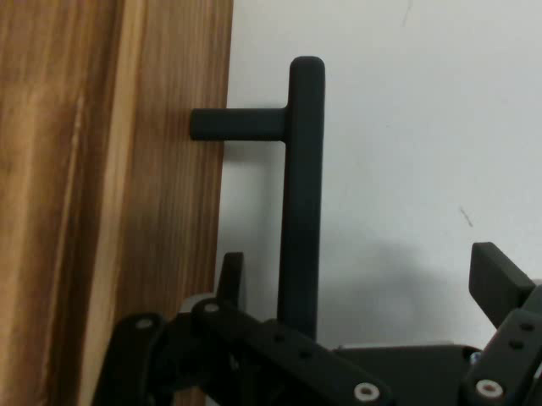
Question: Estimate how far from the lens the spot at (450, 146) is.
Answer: 24.6 cm.

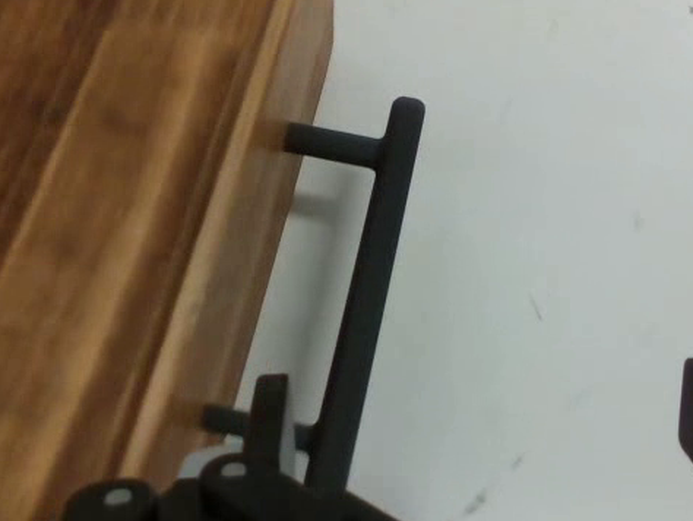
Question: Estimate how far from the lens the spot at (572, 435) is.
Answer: 33.8 cm.

